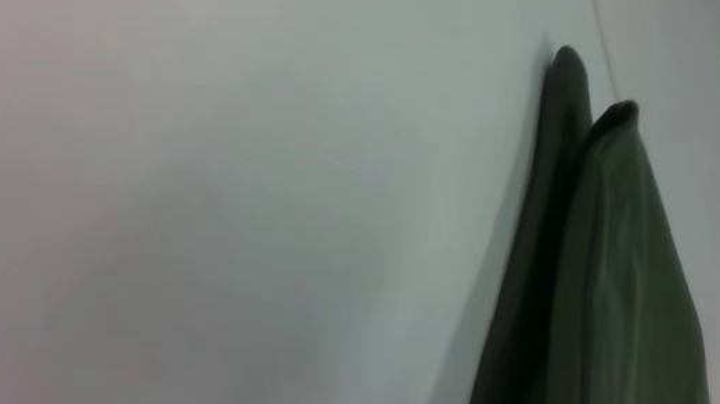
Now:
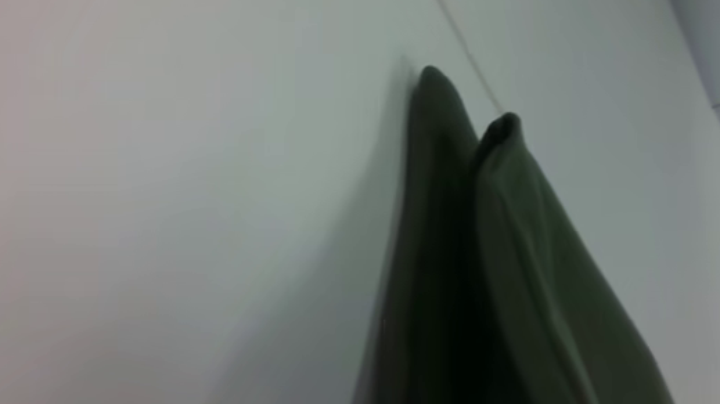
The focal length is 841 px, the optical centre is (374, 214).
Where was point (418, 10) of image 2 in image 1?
out of view
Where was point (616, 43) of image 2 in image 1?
[700, 43]
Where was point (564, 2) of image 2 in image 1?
out of view
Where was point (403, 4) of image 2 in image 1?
out of view
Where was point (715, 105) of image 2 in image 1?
out of view
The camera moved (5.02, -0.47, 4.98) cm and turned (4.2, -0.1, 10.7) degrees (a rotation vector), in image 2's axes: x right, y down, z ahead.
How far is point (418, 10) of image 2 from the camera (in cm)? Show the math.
In image 1: out of view, so can't triangulate
Depth by eye ≈ 30.1 cm
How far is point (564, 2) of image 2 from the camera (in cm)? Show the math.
In image 1: out of view, so can't triangulate
Depth by eye ≈ 48.3 cm
